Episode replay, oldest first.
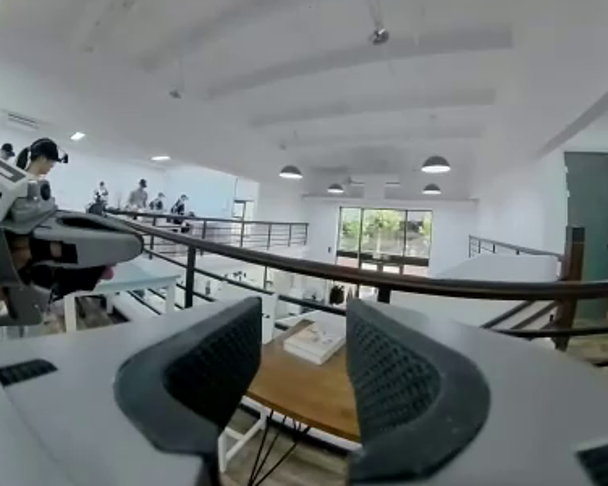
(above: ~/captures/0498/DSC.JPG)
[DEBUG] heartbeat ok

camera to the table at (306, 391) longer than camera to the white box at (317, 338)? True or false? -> False.
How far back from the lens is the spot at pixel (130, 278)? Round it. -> 147 centimeters.
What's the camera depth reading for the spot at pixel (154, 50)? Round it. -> 291 centimeters.
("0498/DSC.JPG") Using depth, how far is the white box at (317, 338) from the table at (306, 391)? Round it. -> 28 centimeters.
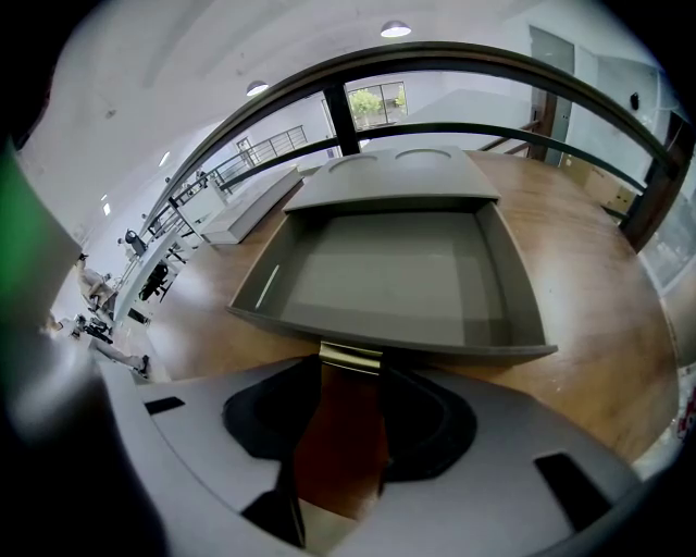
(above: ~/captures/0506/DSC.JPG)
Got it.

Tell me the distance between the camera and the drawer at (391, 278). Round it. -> 15 centimeters.
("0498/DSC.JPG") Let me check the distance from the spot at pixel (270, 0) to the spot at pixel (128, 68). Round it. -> 328 centimeters.
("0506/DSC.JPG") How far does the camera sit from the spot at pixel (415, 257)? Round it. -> 15 centimeters.
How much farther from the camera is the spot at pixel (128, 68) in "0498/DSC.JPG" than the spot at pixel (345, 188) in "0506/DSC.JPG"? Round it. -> 304 centimeters.
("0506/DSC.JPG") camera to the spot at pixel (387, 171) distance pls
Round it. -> 19 centimeters.
